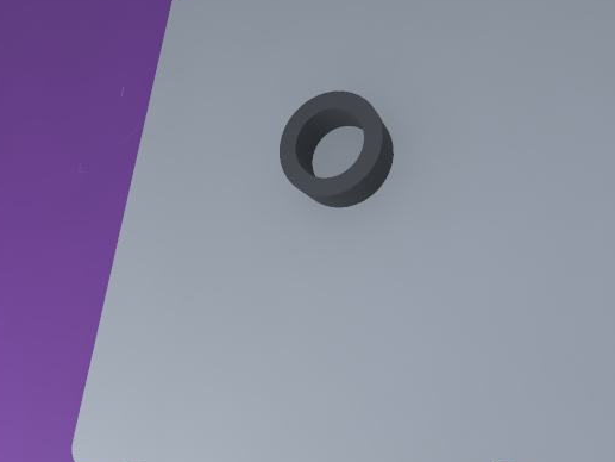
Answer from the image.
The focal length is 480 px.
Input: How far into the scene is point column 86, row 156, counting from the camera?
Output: Approximately 301 mm.
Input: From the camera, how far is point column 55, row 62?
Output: Approximately 332 mm.
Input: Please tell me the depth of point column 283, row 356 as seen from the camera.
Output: Approximately 217 mm.
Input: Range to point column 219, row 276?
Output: Approximately 241 mm.
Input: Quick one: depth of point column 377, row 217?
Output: Approximately 213 mm.
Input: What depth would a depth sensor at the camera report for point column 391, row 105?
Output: Approximately 223 mm.
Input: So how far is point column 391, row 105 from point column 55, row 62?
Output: Approximately 241 mm.
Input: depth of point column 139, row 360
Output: Approximately 250 mm.
